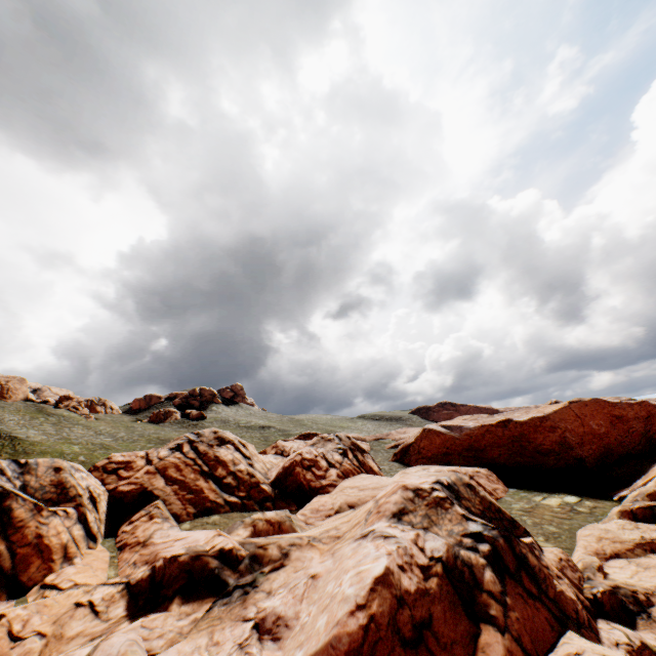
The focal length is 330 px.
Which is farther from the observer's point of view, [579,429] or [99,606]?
[579,429]

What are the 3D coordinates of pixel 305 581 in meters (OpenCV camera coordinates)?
(-0.98, 11.31, 14.62)

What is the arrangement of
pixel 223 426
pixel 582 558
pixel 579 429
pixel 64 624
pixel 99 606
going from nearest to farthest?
pixel 64 624 → pixel 99 606 → pixel 582 558 → pixel 579 429 → pixel 223 426

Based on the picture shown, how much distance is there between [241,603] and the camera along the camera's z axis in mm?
15000

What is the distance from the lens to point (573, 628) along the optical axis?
13219mm

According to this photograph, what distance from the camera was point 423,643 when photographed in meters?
10.5

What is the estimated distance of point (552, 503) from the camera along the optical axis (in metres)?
32.8

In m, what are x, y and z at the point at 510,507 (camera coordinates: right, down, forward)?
(17.64, 17.34, 31.62)

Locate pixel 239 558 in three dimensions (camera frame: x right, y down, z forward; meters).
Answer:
(-4.87, 12.64, 18.02)

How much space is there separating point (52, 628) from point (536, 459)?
2003 inches

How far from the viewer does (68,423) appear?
2293 inches

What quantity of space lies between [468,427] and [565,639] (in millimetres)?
36415

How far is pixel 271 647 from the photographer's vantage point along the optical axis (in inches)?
485

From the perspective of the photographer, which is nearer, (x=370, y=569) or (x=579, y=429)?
(x=370, y=569)

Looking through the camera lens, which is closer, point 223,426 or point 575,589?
point 575,589

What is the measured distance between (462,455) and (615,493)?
1673cm

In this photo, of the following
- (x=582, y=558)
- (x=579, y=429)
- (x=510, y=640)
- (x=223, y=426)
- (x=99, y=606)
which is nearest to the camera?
(x=510, y=640)

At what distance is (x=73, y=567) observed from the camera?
773 inches

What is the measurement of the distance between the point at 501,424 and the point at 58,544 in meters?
47.9

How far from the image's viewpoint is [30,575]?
18.1 meters

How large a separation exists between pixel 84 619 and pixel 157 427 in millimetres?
57905

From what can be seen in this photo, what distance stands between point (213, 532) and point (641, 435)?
56.9m

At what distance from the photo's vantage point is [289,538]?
19.1 meters
